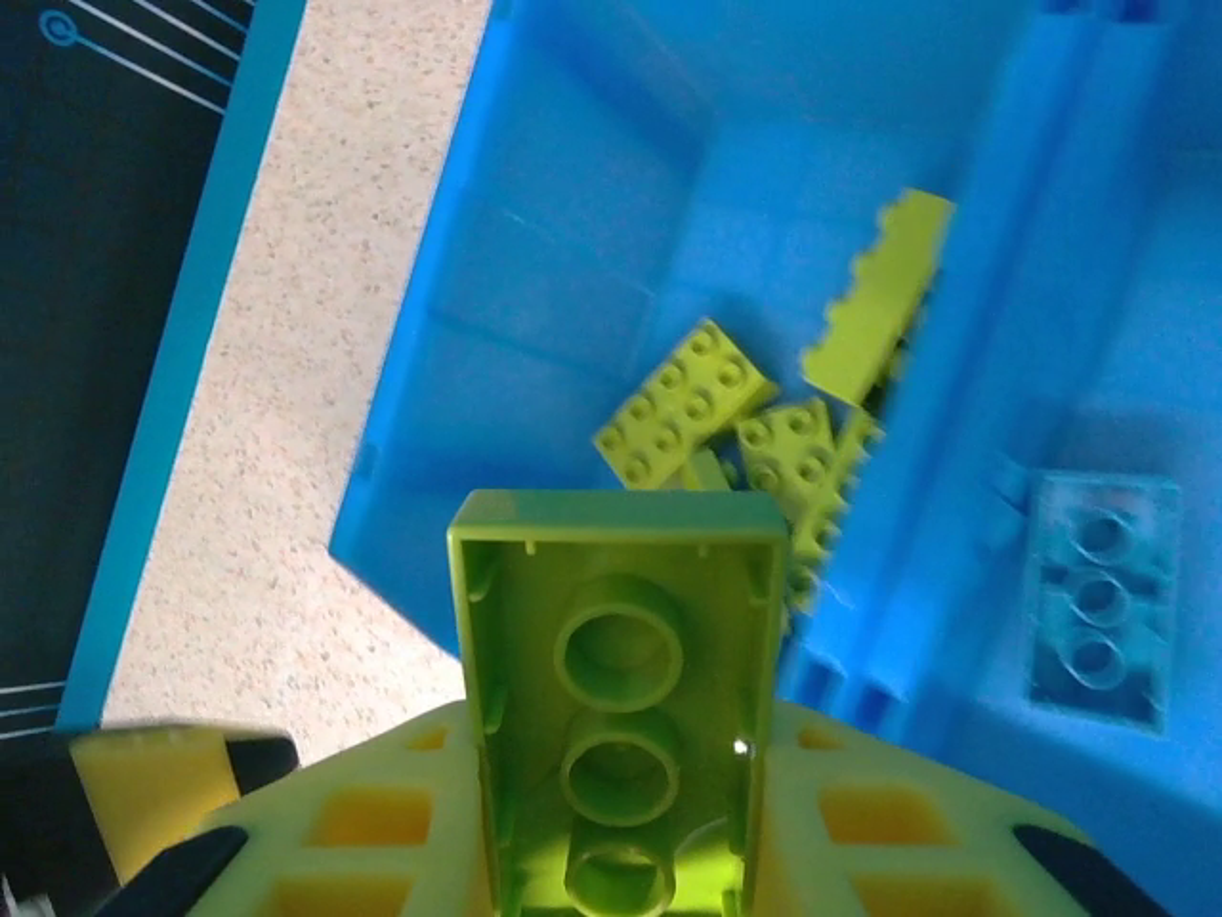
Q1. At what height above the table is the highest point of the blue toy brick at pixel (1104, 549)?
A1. Its top is 3 cm up.

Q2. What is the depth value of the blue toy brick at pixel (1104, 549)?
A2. Around 20 cm.

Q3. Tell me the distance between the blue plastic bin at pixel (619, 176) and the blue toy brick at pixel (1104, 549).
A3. Straight line: 19 cm.

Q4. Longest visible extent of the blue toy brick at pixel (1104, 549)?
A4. Maybe 6 cm.

